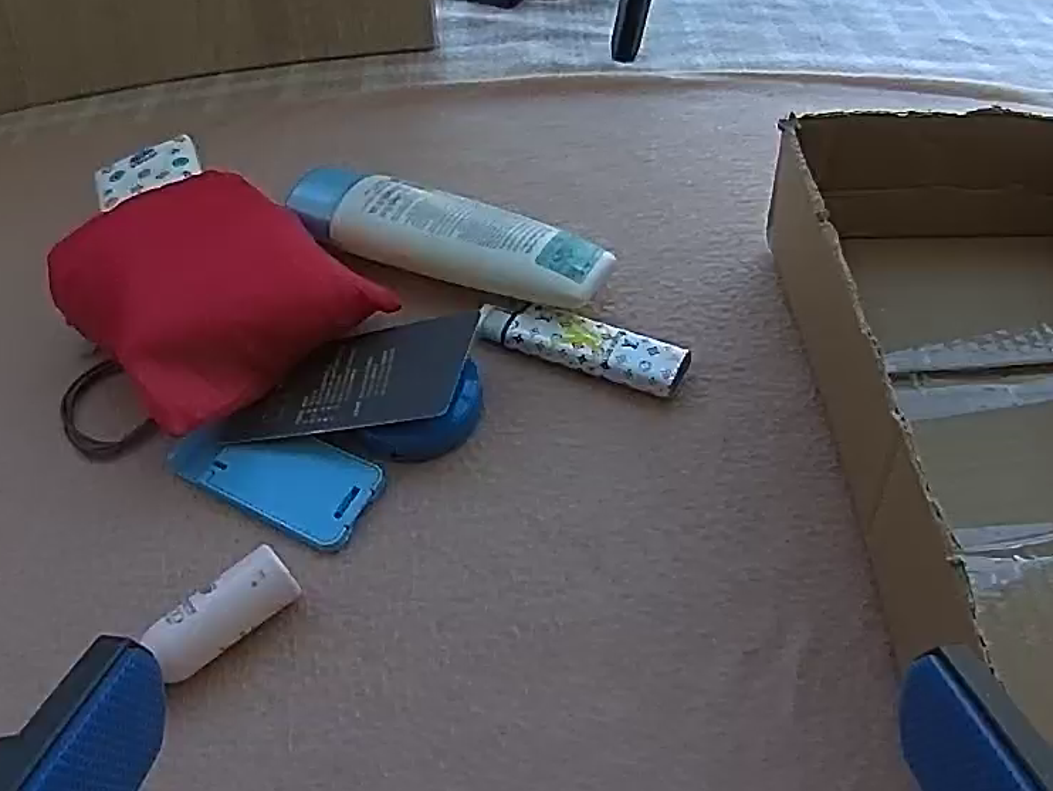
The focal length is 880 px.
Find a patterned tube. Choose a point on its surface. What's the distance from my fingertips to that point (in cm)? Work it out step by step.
Where the fingertips would meet: at (535, 633), depth ≈ 12.9 cm
Patterned tube: at (596, 354), depth ≈ 32.1 cm
Forward = object depth - fingertip depth = 32.1 - 12.9 = 19.2 cm
Right of the fingertips ≈ 2.4 cm
Down from the fingertips ≈ -5.0 cm
Distance = sqrt(forward^2 + right^2 + down^2) = sqrt(19.2^2 + 2.4^2 + (-5.0)^2) = 20.0 cm
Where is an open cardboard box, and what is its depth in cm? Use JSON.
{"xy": [823, 262], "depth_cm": 28.1}
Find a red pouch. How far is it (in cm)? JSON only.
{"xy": [206, 290], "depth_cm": 30.3}
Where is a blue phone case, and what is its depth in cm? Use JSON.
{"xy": [284, 489], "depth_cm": 29.9}
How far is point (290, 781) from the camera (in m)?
0.236
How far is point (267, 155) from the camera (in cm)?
43.7
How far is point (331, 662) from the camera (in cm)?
26.1
